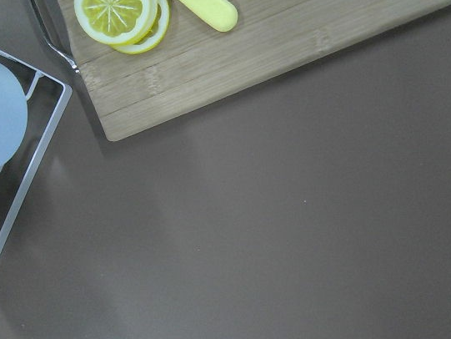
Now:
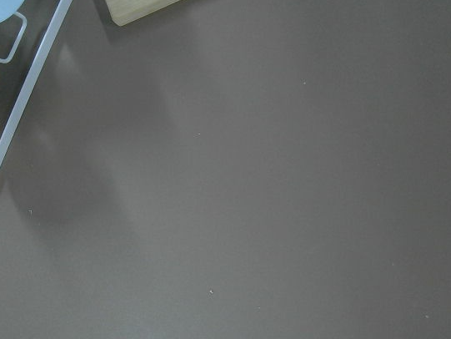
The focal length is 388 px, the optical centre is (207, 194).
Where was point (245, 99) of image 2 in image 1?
[243, 216]
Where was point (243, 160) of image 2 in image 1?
[242, 275]
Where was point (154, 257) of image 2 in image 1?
out of view
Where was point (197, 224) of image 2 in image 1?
[197, 337]
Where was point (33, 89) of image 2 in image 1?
[23, 202]
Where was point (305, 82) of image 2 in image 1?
[303, 200]
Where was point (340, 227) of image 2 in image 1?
out of view
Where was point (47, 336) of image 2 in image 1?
out of view
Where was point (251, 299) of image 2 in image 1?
out of view
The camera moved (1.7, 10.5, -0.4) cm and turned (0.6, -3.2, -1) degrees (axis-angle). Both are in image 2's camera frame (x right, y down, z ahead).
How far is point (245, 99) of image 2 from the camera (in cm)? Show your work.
In image 1: (243, 216)
Lens distortion: small
Without the rotation = (243, 216) rotated by (-0.6, 3.2, 1) degrees = (265, 221)
Disparity in y = 221 - 99 = 122 px
Pixels from centre = 221 - 194 = 27 px
Depth = (focal length × move down - pixels from centre × move ahead) / disparity = (388 × 10.5 - 27 × (-0.4)) / 122 = (4074 - (-10.8)) / 122 = 4084.8 / 122 = 33.5 cm
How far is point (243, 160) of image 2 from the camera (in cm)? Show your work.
In image 1: (242, 275)
Lens distortion: small
Without the rotation = (242, 275) rotated by (-0.6, 3.2, 1) degrees = (263, 281)
Disparity in y = 281 - 160 = 121 px
Pixels from centre = 281 - 194 = 87 px
Depth = (focal length × move down - pixels from centre × move ahead) / disparity = (388 × 10.5 - 87 × (-0.4)) / 121 = (4074 - (-34.8)) / 121 = 4108.8 / 121 = 34.0 cm
